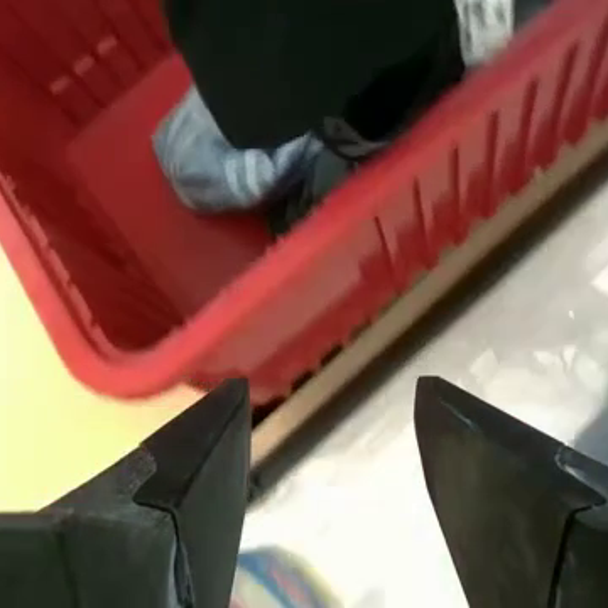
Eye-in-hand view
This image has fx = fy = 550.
### Determine whether a 28cm forward translation of the gripper leaves the fingertips short of the point level with the grey-blue garment seen at (227, 178). Reply YES or NO.
YES

### fingertips to the right of the grey-blue garment seen at (227, 178)? Reply YES or NO.
YES

### Determine whether the red bin seen at (178, 301) must move left or right to become horizontally centred in the image.
Right

